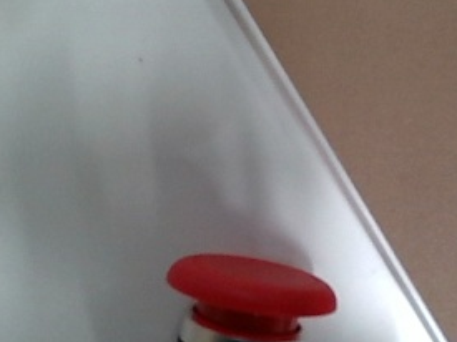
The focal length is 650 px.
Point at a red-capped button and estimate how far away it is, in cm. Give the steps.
Position in the image: (250, 299)
Opposite edges: (168, 281), (326, 313)
Size in the image = sqrt((326 - 168)^2 + (313 - 281)^2) = 161 px
True size ≈ 3.6 cm
Distance from the camera = focal length * true size / size in the image = 650 * 3.6 / 161 = 14.5 cm
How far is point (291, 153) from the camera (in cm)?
16.8
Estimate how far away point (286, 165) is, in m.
0.168
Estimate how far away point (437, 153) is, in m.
0.191
